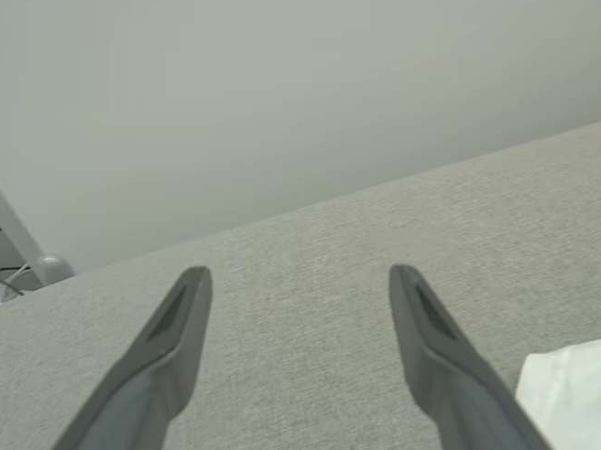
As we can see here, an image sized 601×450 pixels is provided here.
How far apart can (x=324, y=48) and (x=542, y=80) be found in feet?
1.037

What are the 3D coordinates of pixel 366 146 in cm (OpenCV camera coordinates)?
(9.2, -11.0, 63.7)

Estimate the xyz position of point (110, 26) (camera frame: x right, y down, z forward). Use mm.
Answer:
(-208, -217, 487)

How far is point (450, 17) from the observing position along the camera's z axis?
556 mm

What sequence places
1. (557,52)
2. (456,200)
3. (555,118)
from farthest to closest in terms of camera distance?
(555,118)
(557,52)
(456,200)

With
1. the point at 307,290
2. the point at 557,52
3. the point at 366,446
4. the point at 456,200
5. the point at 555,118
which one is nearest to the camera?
the point at 366,446

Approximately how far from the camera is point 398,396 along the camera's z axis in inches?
9.10

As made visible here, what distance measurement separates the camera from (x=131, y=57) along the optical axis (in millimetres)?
509

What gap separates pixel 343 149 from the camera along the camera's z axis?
2.068 feet

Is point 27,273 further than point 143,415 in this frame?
Yes

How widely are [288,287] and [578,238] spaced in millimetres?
198

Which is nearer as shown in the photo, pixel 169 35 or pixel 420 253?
pixel 420 253

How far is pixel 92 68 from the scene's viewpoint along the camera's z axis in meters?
0.507

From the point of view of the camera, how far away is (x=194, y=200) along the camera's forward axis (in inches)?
24.87

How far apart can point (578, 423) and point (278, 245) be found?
232 millimetres

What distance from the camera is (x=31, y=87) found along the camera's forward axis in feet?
1.657

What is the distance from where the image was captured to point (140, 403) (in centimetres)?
6.7

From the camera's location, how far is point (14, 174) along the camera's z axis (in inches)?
22.07

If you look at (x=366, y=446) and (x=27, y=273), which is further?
(x=27, y=273)

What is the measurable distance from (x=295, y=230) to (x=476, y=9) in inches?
15.20

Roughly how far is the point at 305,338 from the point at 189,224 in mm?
422

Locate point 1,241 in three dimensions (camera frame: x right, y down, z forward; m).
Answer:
(-0.856, 0.047, 1.223)

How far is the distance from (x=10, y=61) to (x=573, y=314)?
22.83 inches
